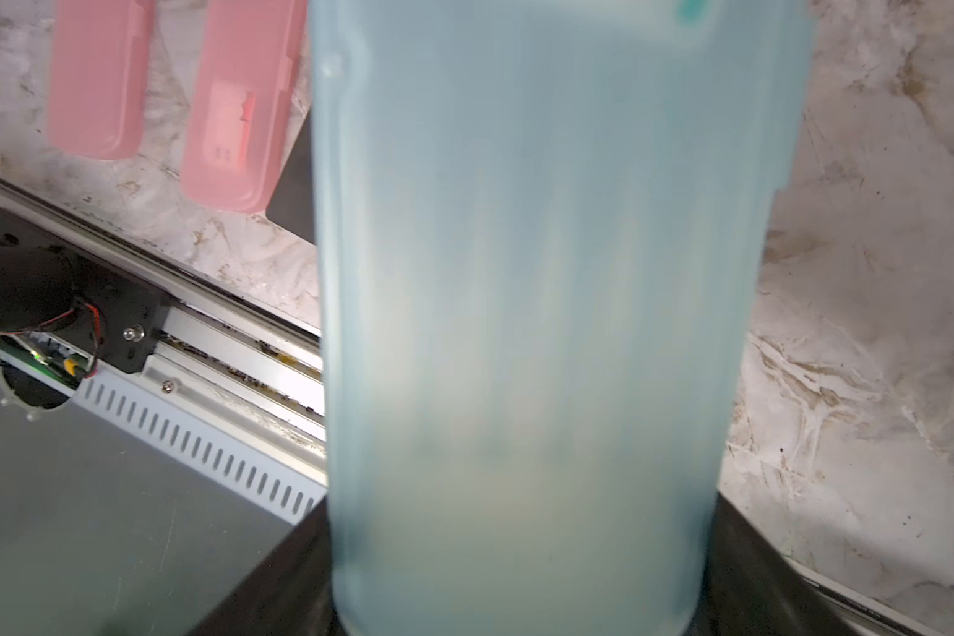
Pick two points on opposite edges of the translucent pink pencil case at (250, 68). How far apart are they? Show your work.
Physical size ≈ 8.1 cm
Endpoints: (200, 60), (295, 75)
Size in the image = √((295 - 200)² + (75 - 60)²) = 96 px
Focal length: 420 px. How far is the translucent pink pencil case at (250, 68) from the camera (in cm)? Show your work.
Depth = focal length · physical size / size in the image = 420 · 8.1 / 96 = 35.4 cm
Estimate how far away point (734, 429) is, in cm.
30.8
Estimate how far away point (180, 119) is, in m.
0.363
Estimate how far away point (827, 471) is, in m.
0.300
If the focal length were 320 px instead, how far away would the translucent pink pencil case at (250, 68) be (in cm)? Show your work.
Depth = focal length · physical size / size in the image = 320 · 8.1 / 96 = 27.0 cm
